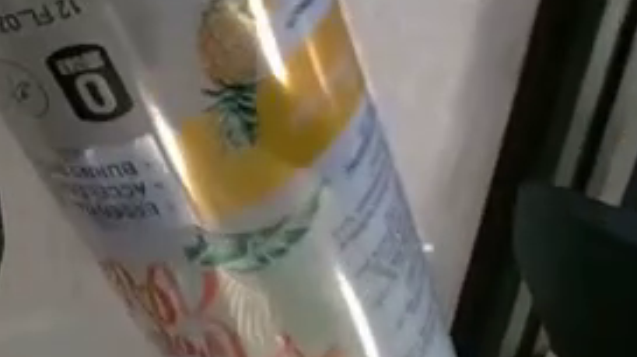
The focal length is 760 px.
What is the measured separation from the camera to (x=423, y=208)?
0.741ft

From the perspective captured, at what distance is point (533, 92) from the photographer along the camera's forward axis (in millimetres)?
218

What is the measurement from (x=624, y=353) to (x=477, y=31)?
0.404 feet

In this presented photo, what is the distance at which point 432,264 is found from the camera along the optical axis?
0.24m

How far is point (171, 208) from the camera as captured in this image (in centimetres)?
10.2

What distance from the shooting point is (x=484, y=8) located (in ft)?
0.65

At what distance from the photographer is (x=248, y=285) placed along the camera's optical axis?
0.11m

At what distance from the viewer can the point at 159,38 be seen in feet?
0.29

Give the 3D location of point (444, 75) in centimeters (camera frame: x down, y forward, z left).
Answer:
(-2.7, 20.3, -3.2)

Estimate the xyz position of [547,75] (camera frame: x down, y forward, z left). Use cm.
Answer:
(-2.9, 21.7, -6.1)

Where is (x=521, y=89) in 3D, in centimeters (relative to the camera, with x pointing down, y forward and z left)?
(-2.5, 21.8, -5.5)

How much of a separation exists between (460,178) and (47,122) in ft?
0.49

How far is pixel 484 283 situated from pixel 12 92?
0.18 meters

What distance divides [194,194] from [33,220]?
7.9cm

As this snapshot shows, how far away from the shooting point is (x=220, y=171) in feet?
0.33

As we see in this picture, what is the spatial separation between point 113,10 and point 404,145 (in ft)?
0.44

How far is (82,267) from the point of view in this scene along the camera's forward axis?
17.8 centimetres

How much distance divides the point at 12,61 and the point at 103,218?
0.03 metres
